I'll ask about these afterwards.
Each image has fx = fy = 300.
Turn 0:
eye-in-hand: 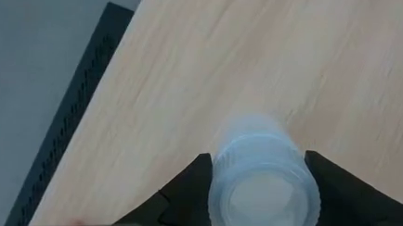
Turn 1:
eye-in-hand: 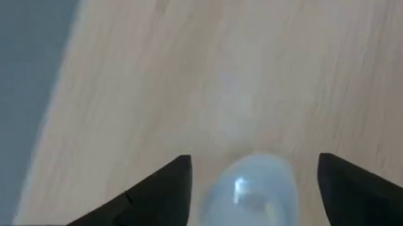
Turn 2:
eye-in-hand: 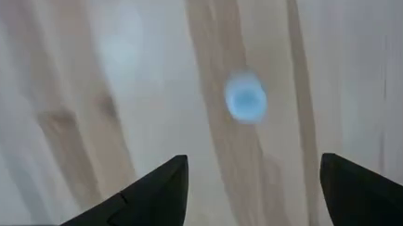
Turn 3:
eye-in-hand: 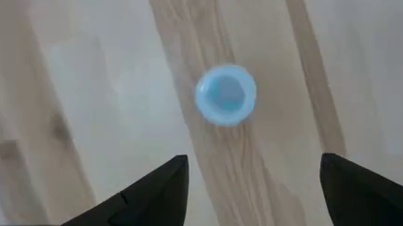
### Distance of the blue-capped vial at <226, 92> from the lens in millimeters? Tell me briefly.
I'd say 153mm.

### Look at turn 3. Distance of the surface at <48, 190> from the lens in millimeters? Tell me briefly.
The surface at <48, 190> sits about 246mm away.

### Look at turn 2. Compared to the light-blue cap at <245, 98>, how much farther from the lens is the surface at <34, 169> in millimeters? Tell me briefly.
About 100mm further away.

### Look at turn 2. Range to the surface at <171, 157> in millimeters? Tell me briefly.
320mm.

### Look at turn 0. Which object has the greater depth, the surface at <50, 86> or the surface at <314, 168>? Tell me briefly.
That would be the surface at <50, 86>.

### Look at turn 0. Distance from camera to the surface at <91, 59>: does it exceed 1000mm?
no

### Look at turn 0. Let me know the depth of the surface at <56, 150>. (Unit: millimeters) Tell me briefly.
Looks like 624mm.

